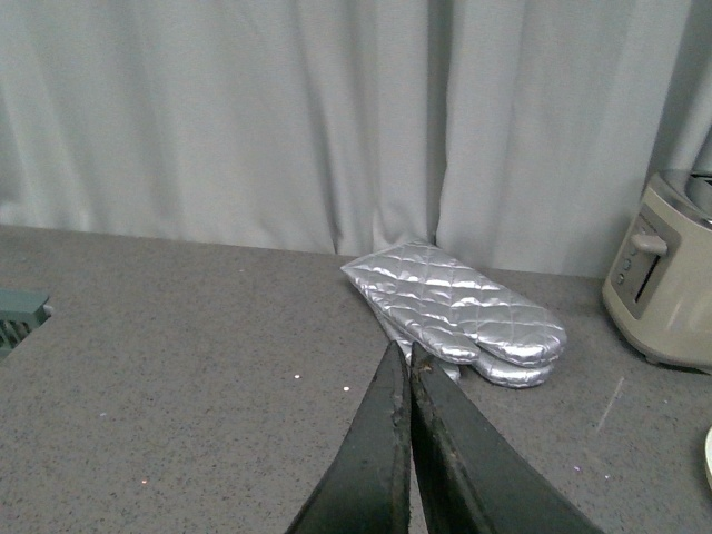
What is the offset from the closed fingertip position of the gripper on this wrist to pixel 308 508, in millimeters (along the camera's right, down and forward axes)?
(-16, 12, -44)

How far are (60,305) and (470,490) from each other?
0.637 metres

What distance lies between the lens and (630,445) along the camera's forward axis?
0.414 m

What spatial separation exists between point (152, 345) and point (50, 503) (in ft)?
0.605

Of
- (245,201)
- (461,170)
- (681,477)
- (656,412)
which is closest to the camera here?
(681,477)

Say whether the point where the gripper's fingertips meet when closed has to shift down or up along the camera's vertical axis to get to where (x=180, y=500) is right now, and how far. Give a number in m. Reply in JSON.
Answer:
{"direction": "down", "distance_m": 0.165}

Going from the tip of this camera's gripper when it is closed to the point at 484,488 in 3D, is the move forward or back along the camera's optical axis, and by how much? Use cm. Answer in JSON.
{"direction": "back", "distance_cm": 4.1}

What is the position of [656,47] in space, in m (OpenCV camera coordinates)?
(0.326, -0.245, 0.476)

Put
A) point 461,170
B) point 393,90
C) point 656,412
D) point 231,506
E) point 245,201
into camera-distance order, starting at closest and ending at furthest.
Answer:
1. point 231,506
2. point 656,412
3. point 393,90
4. point 461,170
5. point 245,201

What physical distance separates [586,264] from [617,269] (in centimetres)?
10.2

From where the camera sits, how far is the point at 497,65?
0.497 meters

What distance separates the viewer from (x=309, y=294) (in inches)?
23.61

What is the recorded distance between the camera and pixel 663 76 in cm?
48.9

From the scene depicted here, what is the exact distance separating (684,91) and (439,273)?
0.354 metres

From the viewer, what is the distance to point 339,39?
0.525 meters

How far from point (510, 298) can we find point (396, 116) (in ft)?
0.860

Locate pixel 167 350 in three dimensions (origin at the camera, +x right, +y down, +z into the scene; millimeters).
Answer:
(-212, 87, 499)

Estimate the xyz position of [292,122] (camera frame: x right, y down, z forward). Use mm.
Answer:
(-83, -196, 578)

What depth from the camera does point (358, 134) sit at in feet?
1.934

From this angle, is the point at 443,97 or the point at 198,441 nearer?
the point at 198,441

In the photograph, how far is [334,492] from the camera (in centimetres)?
6.0

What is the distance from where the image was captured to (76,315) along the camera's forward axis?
546mm

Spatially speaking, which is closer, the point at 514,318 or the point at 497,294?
the point at 514,318

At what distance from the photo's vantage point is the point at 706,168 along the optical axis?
1.786ft

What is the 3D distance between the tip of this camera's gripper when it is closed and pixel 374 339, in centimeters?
43.0

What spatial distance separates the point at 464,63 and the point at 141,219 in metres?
0.519

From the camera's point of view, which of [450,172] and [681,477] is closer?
[681,477]
